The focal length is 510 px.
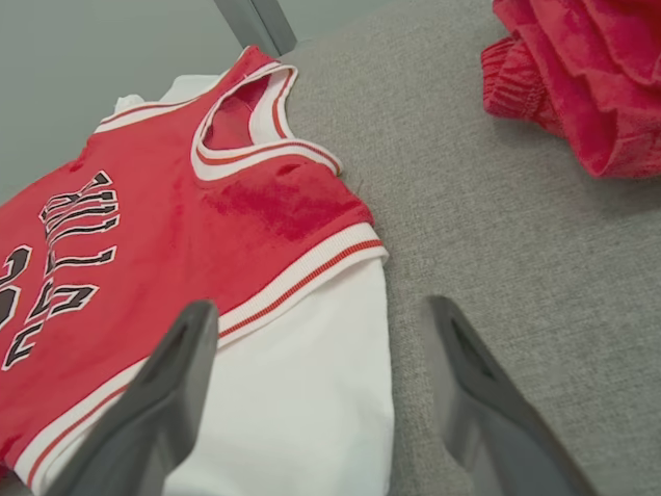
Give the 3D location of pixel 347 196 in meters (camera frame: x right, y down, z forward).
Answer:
(0.007, -0.019, 0.198)

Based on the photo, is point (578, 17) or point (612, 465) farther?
point (578, 17)

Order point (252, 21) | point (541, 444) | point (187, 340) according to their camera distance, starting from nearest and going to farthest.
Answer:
point (541, 444) < point (187, 340) < point (252, 21)

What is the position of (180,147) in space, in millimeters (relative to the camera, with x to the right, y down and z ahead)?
(-93, -62, 317)

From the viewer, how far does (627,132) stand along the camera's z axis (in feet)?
0.466

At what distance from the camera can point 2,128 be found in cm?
72.2

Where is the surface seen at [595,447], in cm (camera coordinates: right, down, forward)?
(6.7, 5.1, 13.1)

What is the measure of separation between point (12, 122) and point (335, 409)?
0.765 metres

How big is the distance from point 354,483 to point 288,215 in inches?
4.36

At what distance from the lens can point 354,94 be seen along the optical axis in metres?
0.279

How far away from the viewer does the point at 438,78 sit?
0.841 feet

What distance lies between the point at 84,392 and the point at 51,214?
0.189 metres

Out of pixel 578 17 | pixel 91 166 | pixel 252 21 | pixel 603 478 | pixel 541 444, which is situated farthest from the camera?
pixel 252 21

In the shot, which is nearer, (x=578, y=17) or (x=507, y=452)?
(x=507, y=452)

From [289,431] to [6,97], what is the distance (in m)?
0.742

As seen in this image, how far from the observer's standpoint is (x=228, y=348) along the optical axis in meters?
0.186

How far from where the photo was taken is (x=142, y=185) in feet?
1.016

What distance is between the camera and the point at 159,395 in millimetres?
78

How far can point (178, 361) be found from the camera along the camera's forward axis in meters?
0.085

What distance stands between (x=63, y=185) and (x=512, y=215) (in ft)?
1.087

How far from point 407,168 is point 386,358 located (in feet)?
0.303

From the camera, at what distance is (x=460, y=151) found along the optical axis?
21.4cm

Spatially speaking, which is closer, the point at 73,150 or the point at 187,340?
the point at 187,340
